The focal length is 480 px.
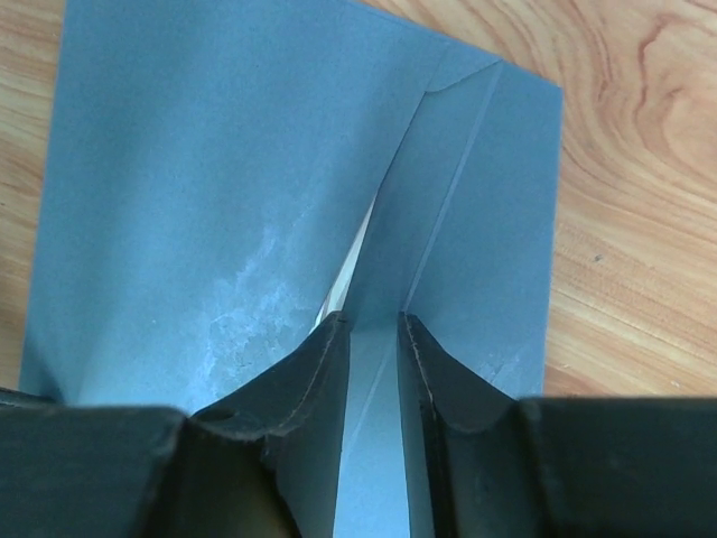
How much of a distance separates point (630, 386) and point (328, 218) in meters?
0.118

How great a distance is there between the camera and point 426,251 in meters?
0.143

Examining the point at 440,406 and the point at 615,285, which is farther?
the point at 615,285

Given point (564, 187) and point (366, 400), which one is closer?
point (564, 187)

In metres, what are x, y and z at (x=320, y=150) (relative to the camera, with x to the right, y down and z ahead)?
(-0.010, -0.033, 0.134)

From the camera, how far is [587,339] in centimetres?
15.6

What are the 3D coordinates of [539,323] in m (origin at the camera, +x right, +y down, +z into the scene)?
(0.058, 0.017, 0.151)

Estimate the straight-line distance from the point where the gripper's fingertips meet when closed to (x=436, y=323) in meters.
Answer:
0.025

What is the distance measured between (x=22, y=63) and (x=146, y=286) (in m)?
0.067

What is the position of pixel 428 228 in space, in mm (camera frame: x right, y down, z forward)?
(21, -12, 140)

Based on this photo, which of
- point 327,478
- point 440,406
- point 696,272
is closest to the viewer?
point 440,406

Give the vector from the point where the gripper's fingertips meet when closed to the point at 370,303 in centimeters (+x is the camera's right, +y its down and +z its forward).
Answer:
(0.5, -0.7, -0.1)

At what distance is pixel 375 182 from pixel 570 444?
0.111 meters

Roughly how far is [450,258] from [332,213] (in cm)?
3.8

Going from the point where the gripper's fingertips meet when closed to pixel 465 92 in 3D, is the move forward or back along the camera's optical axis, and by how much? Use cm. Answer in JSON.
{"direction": "back", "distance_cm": 2.1}

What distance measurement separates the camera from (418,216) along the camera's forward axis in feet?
0.457

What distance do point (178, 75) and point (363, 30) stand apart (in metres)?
0.050

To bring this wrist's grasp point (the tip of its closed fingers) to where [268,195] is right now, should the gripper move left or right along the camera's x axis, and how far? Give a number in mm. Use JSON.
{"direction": "left", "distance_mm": 24}

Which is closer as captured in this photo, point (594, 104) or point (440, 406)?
point (440, 406)

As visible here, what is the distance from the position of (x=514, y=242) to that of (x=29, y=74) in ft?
0.463

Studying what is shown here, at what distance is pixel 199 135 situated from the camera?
0.132 metres

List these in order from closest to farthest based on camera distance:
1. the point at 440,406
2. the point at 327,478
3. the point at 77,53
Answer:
the point at 440,406, the point at 327,478, the point at 77,53

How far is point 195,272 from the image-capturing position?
0.475 ft

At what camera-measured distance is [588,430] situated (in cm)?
3.3

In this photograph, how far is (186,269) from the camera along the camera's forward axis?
145mm

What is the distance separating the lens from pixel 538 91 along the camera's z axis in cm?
13.0

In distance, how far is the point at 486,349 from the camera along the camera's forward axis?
15.3cm
